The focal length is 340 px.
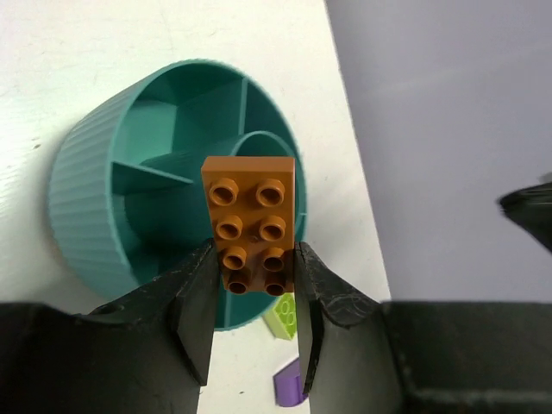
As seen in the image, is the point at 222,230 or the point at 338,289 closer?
the point at 338,289

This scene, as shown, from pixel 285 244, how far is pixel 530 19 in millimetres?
508

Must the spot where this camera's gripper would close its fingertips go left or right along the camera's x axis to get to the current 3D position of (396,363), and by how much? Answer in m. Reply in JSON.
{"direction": "right", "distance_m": 0.018}

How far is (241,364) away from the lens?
31.7cm

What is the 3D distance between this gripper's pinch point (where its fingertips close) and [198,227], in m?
0.040

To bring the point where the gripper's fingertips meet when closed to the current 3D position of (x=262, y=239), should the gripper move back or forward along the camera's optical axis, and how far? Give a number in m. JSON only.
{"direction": "back", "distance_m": 0.019}

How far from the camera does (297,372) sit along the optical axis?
1.187 feet

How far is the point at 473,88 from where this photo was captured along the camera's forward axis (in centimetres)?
48.5

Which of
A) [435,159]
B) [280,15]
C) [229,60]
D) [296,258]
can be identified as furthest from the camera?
[435,159]

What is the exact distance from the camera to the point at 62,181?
0.534 ft

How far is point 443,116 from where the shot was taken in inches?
20.45

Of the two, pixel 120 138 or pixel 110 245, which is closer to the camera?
pixel 110 245

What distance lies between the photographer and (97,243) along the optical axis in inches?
5.73

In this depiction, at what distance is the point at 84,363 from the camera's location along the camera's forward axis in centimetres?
4.6

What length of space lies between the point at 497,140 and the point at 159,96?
49.0 cm

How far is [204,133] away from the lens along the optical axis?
220 millimetres

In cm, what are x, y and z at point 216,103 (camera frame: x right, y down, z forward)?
(-3.3, -6.8, 21.5)

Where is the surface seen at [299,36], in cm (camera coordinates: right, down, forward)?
(3.9, -22.5, 43.6)

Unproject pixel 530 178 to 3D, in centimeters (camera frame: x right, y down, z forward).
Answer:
(37.9, -4.7, 48.7)

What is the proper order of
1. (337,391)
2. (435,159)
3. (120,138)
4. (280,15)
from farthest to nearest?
1. (435,159)
2. (280,15)
3. (120,138)
4. (337,391)

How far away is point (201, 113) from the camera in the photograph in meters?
0.224

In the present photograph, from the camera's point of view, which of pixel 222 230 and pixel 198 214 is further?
pixel 198 214

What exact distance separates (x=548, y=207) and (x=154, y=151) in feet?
0.752

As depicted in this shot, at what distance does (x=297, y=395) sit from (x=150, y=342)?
0.339 metres

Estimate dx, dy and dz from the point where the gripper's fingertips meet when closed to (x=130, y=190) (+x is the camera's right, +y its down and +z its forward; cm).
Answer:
(-7.3, -2.8, 4.1)

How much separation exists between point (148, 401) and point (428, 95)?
57.0cm

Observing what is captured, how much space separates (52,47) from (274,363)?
33.3cm
